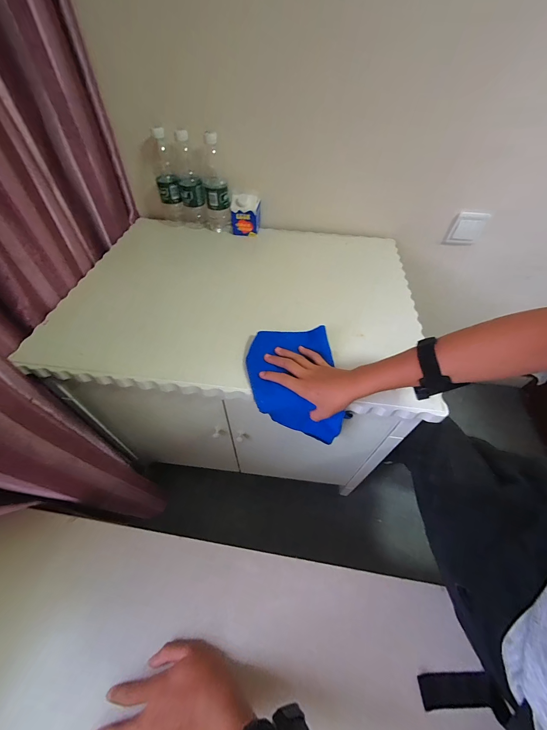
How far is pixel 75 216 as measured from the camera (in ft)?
2.212

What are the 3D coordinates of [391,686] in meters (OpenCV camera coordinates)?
(0.162, 0.442, 0.375)

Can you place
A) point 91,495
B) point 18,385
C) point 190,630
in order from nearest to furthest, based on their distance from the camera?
point 190,630
point 18,385
point 91,495

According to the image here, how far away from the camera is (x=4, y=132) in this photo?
0.445 meters

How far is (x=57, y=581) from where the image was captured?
42.1 centimetres

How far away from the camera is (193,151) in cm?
69.1

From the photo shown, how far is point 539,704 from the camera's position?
0.860ft

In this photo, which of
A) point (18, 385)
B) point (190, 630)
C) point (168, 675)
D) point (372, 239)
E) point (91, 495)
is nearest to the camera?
point (168, 675)

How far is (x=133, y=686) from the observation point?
1.180ft

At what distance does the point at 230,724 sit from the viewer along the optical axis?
1.016 feet

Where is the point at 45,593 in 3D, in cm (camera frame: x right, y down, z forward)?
(-34.4, 34.4, 41.0)

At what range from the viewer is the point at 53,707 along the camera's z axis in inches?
13.67

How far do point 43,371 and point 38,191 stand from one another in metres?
0.344

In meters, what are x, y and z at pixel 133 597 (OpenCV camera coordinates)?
(-0.220, 0.363, 0.426)

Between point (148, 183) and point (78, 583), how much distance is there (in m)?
0.925

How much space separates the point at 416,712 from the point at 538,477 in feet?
1.239

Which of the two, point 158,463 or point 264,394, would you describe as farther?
point 158,463

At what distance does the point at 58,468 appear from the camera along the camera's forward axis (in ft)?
1.516

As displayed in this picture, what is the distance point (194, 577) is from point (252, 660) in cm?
13.6

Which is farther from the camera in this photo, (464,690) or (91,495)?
(91,495)

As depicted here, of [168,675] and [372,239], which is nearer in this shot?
[168,675]

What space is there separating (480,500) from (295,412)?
0.316 metres

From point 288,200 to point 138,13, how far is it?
46.7cm
